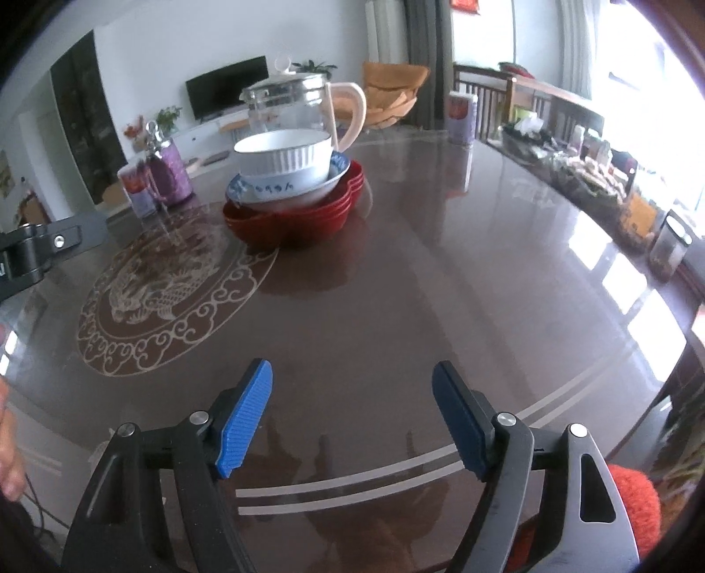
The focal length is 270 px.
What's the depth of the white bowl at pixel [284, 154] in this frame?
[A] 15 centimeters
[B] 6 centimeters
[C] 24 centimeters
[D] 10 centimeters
C
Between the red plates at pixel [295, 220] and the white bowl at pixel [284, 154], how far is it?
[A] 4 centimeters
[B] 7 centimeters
B
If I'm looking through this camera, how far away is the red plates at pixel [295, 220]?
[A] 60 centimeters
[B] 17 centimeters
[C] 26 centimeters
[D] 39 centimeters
C
